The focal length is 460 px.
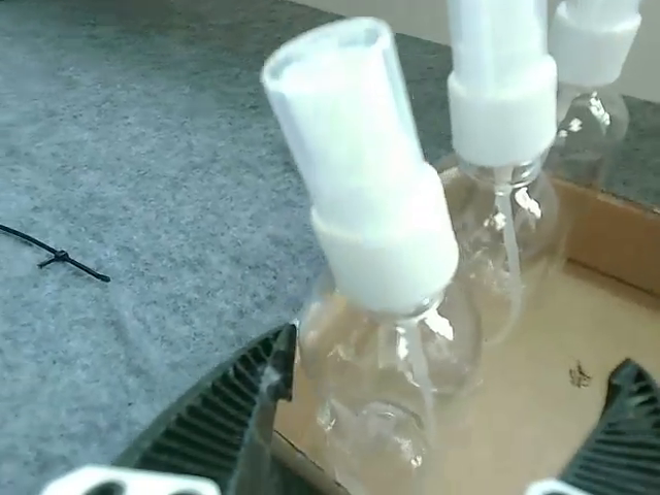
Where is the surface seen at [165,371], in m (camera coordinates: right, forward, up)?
(-0.073, 0.192, -0.051)

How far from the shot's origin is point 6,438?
176 mm

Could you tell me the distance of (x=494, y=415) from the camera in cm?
17.5

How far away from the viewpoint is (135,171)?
0.915 ft

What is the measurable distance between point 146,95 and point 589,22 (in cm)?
30.0

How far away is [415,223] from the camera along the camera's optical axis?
0.249ft

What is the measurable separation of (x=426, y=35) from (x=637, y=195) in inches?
8.37

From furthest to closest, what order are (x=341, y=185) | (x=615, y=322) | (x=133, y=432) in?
(x=615, y=322) > (x=133, y=432) > (x=341, y=185)

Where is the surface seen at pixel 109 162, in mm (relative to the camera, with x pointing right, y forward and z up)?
(-143, 286, 53)

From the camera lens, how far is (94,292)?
220mm

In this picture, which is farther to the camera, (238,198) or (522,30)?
(238,198)

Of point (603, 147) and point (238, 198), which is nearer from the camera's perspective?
point (603, 147)

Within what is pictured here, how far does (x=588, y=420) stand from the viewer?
0.567 ft

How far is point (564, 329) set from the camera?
0.199 meters

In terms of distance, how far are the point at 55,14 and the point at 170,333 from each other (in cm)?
39.8

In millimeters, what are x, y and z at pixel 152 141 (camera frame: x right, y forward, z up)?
(-122, 299, 68)

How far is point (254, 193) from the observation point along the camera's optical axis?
0.263 m

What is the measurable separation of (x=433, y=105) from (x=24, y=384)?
276 mm

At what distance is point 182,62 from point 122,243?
0.192 m

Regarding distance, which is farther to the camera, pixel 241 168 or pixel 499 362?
pixel 241 168

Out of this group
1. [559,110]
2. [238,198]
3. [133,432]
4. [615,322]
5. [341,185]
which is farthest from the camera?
[238,198]

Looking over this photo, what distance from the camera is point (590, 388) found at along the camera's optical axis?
181 mm

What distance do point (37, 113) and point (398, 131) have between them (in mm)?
346
